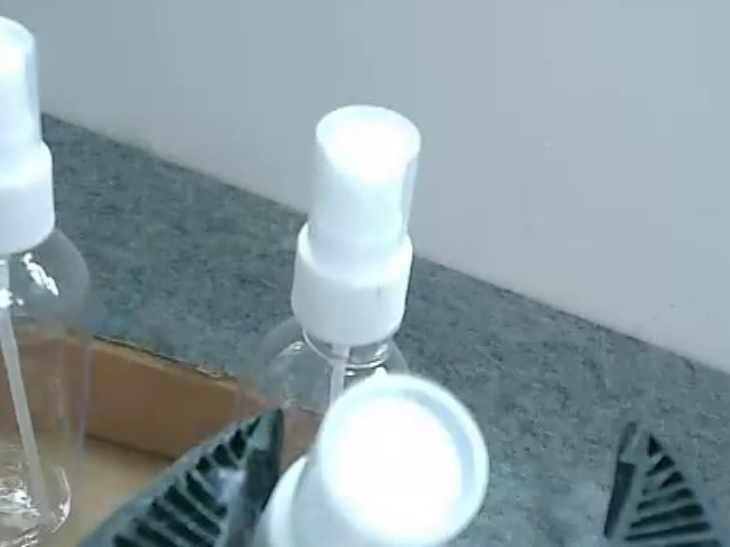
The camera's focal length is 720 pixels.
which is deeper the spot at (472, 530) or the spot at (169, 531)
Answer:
the spot at (472, 530)
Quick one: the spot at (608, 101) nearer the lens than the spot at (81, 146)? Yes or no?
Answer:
yes
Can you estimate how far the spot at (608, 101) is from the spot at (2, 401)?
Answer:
around 262 mm
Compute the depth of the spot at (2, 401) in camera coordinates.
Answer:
around 170 mm
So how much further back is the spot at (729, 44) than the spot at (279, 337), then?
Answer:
around 133 mm
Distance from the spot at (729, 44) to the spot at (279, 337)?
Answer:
around 236 mm
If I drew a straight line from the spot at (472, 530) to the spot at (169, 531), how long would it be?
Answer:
around 178 mm
